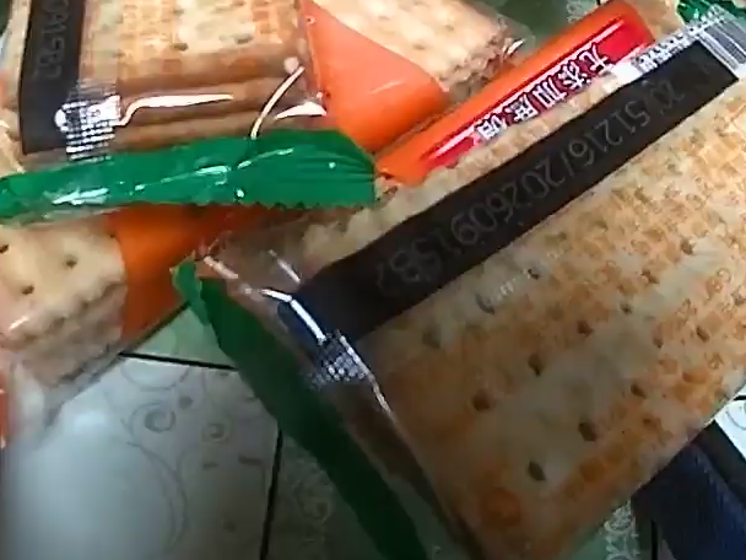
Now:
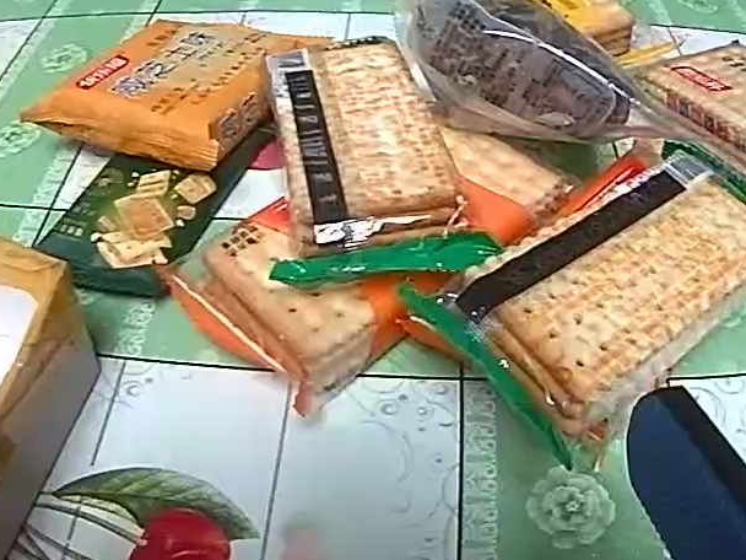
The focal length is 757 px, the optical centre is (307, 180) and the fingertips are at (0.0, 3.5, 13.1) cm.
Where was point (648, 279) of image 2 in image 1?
[681, 269]
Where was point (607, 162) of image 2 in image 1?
[584, 9]
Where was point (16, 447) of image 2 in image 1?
out of view
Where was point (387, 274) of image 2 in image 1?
[151, 207]
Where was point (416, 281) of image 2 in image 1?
[202, 236]
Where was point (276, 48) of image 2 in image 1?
out of view
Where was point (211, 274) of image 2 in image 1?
out of view
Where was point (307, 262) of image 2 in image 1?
[2, 179]
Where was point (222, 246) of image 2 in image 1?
out of view
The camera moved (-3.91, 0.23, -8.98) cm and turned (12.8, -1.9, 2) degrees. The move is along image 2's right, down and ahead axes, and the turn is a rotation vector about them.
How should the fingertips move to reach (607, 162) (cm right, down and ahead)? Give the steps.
In image 1: (584, 9)
Lens distortion: too large to triangulate
Depth by eye ≈ 24.2 cm
Right of the camera ≈ 10.2 cm
Down from the camera ≈ -0.6 cm
From the fingertips = (right, down, depth) - fingertips = (10.2, -0.6, 24.2) - (0.0, 3.5, 13.1) = (10.2, -4.1, 11.1) cm
Between the fingers? no
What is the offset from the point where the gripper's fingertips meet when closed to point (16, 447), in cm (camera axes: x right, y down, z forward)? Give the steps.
In image 1: out of view, so can't triangulate
Depth by eye ≈ 15.9 cm
Right of the camera ≈ -6.8 cm
Down from the camera ≈ 6.2 cm
From the fingertips = (right, down, depth) - fingertips = (-6.8, 6.2, 15.9) - (0.0, 3.5, 13.1) = (-6.8, 2.7, 2.8) cm
Between the fingers? no
